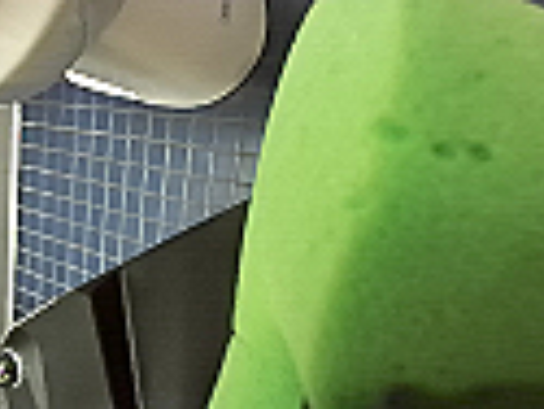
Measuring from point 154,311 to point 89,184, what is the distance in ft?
1.593

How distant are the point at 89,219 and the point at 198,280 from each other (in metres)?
0.528

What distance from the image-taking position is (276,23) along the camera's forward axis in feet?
1.991

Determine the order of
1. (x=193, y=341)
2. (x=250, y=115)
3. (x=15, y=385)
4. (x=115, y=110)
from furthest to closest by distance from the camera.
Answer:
(x=115, y=110) → (x=250, y=115) → (x=15, y=385) → (x=193, y=341)

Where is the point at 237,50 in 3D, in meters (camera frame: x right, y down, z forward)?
(-0.047, -0.211, 0.522)

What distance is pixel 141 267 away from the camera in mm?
486

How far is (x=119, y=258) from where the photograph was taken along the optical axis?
2.669 feet

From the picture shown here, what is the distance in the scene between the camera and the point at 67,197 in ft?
2.870

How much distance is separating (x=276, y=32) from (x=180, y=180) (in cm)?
31.3

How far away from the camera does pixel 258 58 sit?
624mm

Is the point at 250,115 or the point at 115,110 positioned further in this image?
the point at 115,110

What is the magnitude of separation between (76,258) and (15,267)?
9.85 inches

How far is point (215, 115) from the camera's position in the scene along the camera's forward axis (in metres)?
0.675

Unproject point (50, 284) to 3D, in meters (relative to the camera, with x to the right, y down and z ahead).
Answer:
(-0.536, 0.195, 0.927)

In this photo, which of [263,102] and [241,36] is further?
[263,102]

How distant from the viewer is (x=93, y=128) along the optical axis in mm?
818

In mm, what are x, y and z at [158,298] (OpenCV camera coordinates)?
(-136, 113, 461)

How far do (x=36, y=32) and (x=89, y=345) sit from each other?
0.360 meters

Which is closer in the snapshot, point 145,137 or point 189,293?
point 189,293

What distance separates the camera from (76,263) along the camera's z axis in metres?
0.878

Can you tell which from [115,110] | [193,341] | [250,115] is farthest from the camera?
[115,110]

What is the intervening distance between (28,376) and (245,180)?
1.363 ft

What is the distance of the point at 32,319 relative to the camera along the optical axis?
1.695ft
